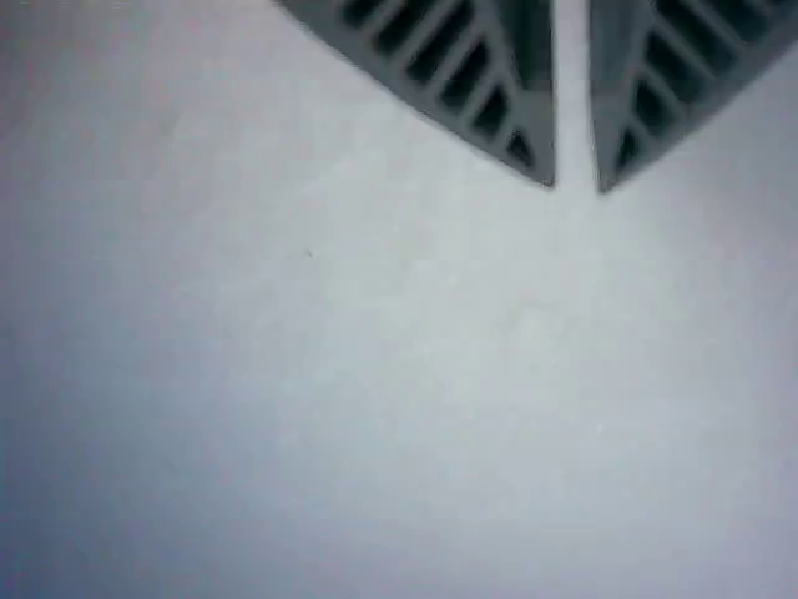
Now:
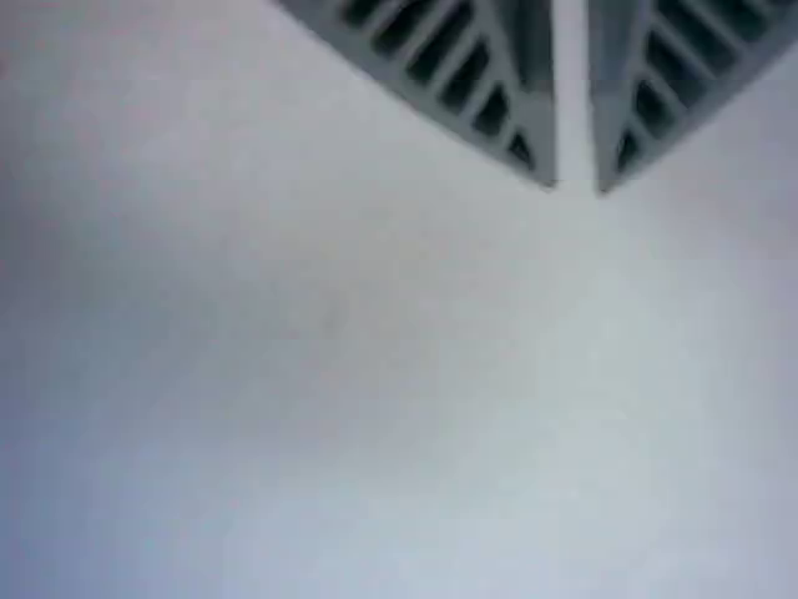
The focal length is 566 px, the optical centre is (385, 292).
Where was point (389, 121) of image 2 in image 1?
[284, 120]
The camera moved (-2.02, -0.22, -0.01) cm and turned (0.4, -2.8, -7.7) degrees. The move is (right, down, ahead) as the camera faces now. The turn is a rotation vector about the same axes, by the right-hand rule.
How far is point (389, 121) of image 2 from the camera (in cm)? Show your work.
Same point in image 1: (284, 120)
Lens distortion: small
Corrected for the turn = (284, 120) rotated by (-0.4, 2.8, 7.7) degrees = (336, 115)
Parallax in x = 336 − 389 = -53 px
Pixels from centre = 336 − 385 = -49 px
Depth = (focal length × move right − pixels from centre × move ahead) ÷ parallax = (566 × (-2.02) − (-49) × (-0.01)) ÷ (-53) = (-1143.32 − 0.49) ÷ (-53) = -1143.81 ÷ (-53) = 21.6 cm
